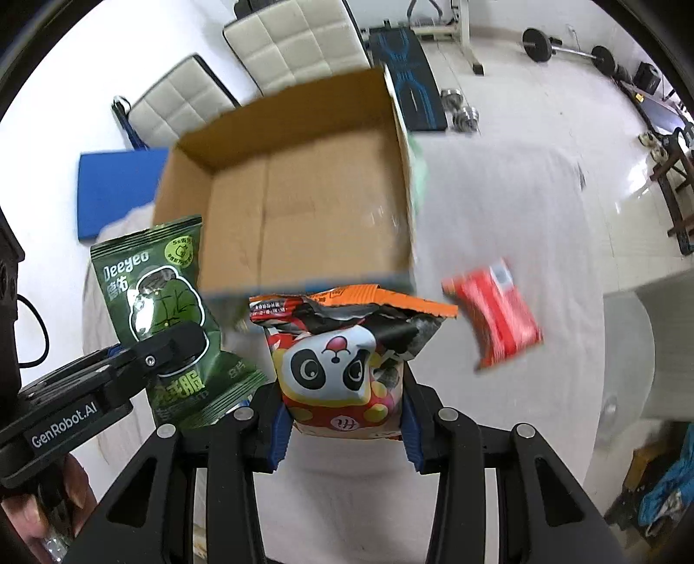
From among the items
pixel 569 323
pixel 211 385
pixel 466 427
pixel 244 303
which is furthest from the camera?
pixel 244 303

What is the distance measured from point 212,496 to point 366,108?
0.383 m

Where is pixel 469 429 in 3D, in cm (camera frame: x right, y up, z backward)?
(3.7, -4.1, -6.7)

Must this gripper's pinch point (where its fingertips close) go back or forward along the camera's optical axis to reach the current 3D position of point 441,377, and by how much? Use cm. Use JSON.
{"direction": "forward", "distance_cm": 13.3}

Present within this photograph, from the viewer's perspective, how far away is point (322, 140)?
34.1cm

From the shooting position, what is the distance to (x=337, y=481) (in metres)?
0.272

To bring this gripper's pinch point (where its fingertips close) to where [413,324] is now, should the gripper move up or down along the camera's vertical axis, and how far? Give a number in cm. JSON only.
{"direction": "up", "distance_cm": 2.6}

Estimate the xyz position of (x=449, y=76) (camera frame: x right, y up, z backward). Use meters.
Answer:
(0.586, 1.247, -1.061)

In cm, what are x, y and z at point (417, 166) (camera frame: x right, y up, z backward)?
(8.8, 15.9, -29.8)

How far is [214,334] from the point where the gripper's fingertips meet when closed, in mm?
98

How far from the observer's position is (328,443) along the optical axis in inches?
11.12

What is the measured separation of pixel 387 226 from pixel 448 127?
1.076 meters

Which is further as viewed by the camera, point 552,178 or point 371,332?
point 552,178

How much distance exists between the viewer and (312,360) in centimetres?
8.1

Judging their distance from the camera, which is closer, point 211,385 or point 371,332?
point 371,332

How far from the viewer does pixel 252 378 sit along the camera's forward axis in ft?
0.575

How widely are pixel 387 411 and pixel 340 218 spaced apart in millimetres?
264

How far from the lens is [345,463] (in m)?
0.274

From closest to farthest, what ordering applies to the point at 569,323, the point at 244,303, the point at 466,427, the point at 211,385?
the point at 466,427 < the point at 211,385 < the point at 569,323 < the point at 244,303

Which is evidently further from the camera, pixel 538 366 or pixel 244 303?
pixel 244 303

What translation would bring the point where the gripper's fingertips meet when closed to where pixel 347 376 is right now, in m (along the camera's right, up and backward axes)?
(-0.001, 0.011, 0.050)

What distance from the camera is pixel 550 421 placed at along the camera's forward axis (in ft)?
0.709

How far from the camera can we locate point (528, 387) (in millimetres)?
232

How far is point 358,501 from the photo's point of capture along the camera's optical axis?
26.1 cm

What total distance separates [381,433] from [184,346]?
0.127 metres

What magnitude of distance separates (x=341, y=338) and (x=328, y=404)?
2.4 cm

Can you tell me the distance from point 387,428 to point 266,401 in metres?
0.046
